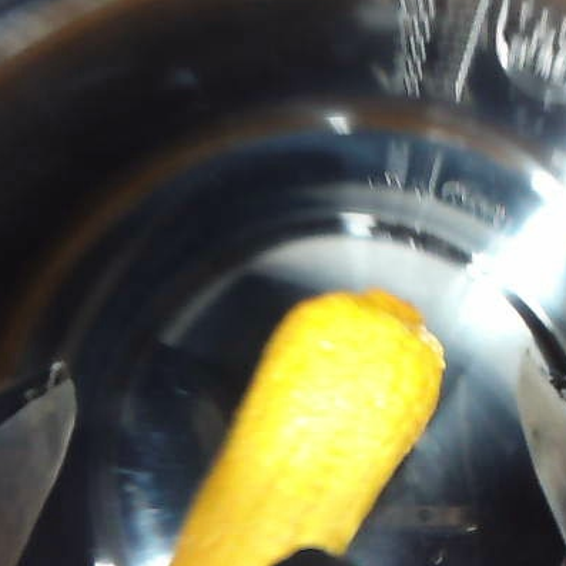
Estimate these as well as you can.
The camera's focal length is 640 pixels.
> In the wrist camera, up or down from the end effector centerline, how far is the corn located at x=318, y=432? (in meters)
Down: 0.013 meters
> From this vantage point, how far off is the corn located at x=318, y=432? (in meters)
0.139 meters
> If I wanted my jaws lined up with the corn located at x=318, y=432, how far would I slide sideways? (in meters)
Right: 0.004 meters
